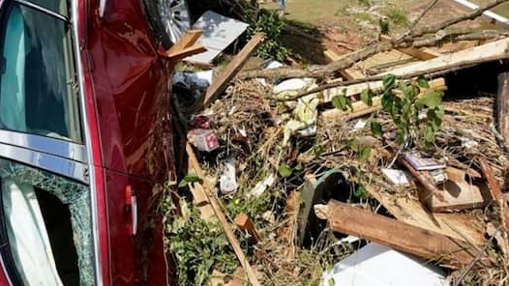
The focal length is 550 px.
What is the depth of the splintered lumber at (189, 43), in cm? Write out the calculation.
Opposite edges: (167, 57), (204, 45)
Actual size ~ 24.3 cm
Size in pixels = sqrt((204 - 167)**2 + (57 - 45)**2) = 39 px
Depth = focal length * actual size / size in pixels = 550 * 24.3 / 39 = 342.7 cm
